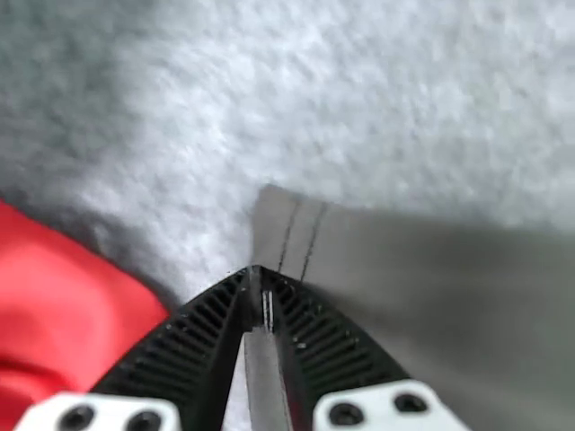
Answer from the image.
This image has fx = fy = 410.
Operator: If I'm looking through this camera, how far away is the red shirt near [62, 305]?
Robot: 10.9 cm
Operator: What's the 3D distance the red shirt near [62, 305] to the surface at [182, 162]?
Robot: 5.0 cm
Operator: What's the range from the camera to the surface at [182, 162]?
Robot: 11.5 cm
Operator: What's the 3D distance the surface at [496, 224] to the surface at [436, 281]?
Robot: 2.4 cm
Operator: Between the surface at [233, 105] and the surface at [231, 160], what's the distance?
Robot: 1.5 cm
